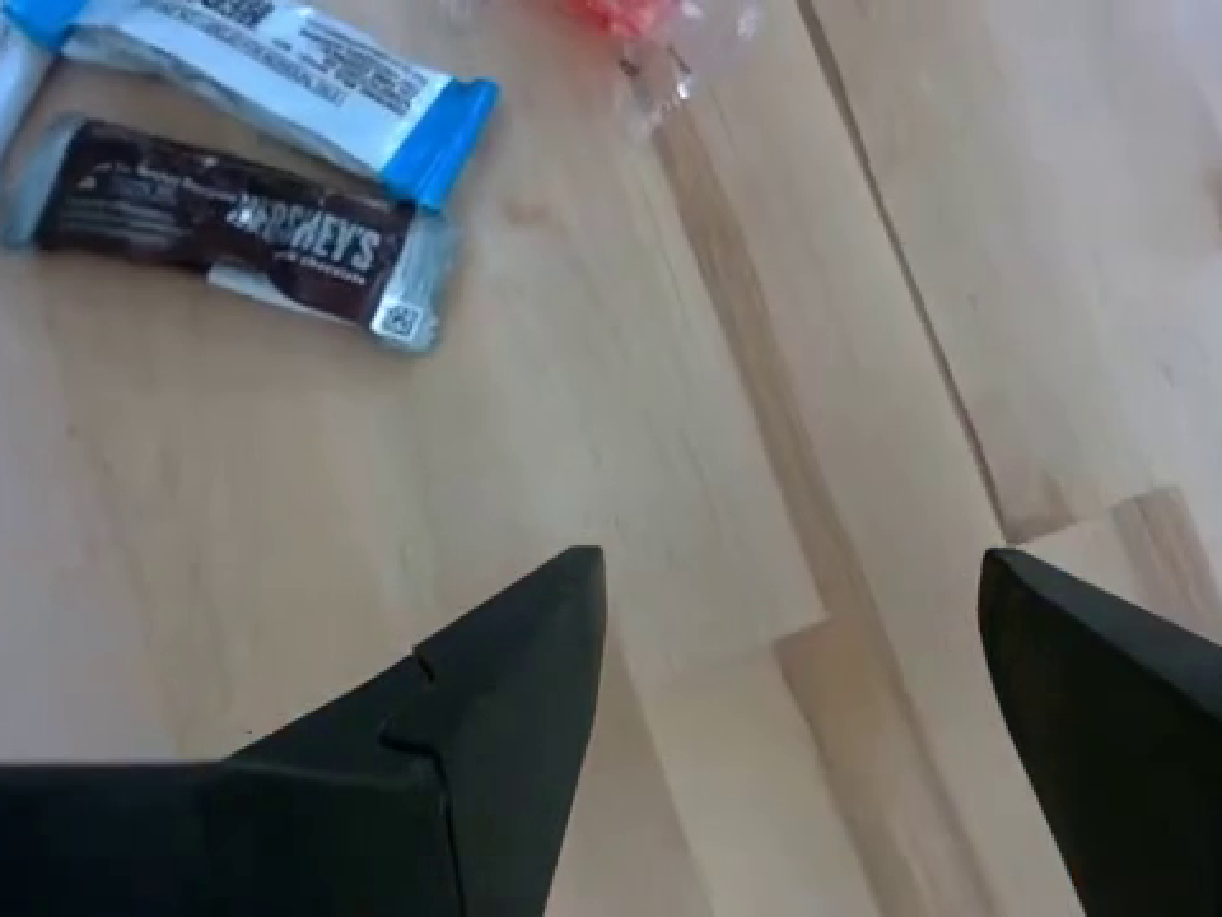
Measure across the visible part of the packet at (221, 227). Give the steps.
Real span: about 8.6 cm
Edge pixels: (24, 175), (443, 286)
Apparent span = sqrt((443 - 24)^2 + (286 - 175)^2) = 433 px
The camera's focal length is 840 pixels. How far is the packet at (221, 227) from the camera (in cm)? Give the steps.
Depth = focal length * real span / apparent span = 840 * 8.6 / 433 = 16.7 cm
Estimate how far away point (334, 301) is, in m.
0.166
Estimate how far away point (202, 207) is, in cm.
16.6
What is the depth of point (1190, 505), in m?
0.189
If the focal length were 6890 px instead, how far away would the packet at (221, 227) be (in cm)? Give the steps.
Depth = focal length * real span / apparent span = 6890 * 8.6 / 433 = 136.8 cm
